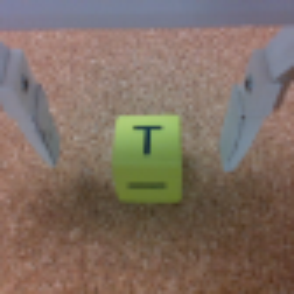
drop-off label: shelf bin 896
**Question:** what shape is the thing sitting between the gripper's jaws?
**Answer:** it's roughly a cube.

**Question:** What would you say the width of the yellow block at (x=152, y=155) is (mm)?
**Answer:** ~32 mm

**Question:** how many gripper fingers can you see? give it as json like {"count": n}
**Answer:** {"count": 2}

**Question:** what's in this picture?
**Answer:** a yellow-green block with dark markings sits on a speckled brown surface between two grey gripper fingers.

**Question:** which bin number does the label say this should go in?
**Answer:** it should go in bin 896.

